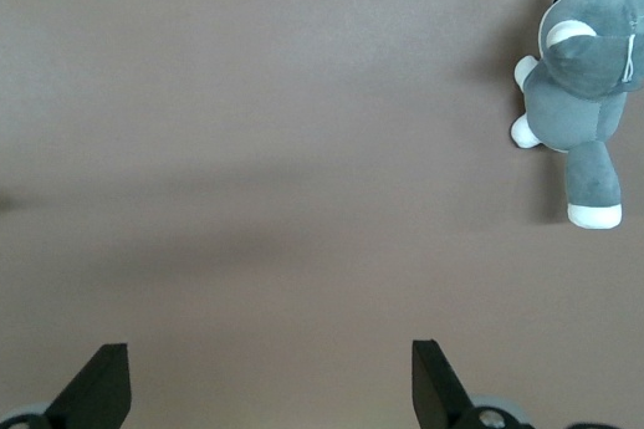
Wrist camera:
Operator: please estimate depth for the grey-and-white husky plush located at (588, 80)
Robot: 46.5 centimeters
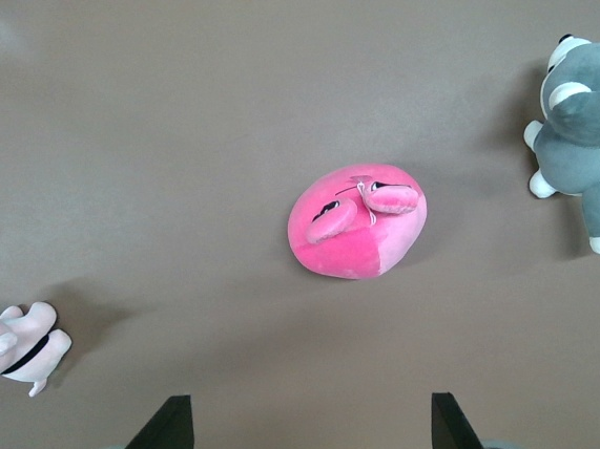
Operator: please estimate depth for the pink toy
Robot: 46.1 centimeters
